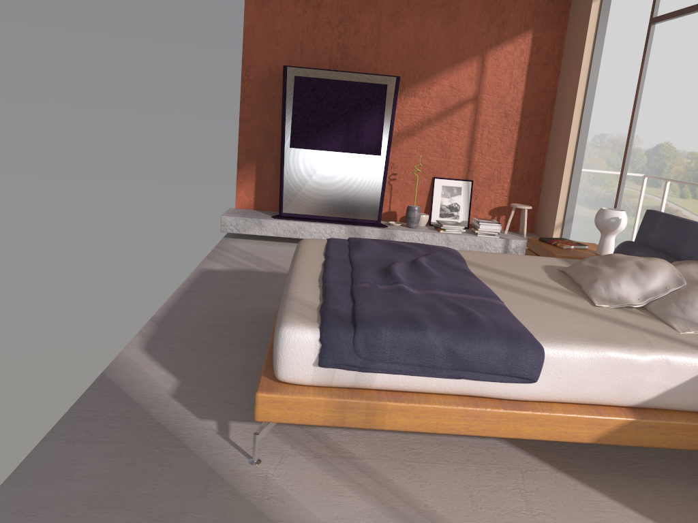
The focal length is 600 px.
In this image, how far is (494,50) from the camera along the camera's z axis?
21.7ft

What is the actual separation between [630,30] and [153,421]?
2291 centimetres

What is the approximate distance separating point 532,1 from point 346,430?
5.55 m

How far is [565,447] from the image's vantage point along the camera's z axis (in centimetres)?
276

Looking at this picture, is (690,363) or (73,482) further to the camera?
(690,363)

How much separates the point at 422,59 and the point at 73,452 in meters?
5.49

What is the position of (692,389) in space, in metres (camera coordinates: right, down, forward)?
(1.40, 0.52, 2.46)

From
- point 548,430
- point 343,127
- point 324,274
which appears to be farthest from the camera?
point 343,127

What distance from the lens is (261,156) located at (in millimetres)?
6790

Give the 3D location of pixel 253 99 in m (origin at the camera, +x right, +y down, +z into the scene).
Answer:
(-1.04, -1.79, 6.64)

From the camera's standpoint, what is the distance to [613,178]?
21940 mm

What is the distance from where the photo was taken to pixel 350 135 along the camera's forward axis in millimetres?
6341

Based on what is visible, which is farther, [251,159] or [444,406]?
[251,159]

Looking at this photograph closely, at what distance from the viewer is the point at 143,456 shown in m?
2.39

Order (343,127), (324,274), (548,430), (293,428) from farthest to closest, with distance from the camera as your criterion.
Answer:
1. (343,127)
2. (324,274)
3. (293,428)
4. (548,430)

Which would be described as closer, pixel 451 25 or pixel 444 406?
pixel 444 406

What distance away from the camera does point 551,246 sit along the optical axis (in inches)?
181

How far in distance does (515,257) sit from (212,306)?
213 cm

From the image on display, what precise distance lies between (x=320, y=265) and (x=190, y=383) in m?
0.93

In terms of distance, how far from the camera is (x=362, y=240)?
3886 millimetres

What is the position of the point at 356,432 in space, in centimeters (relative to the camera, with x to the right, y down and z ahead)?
(3, 77, 273)

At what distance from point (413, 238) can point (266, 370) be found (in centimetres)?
412

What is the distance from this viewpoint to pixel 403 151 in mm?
6825
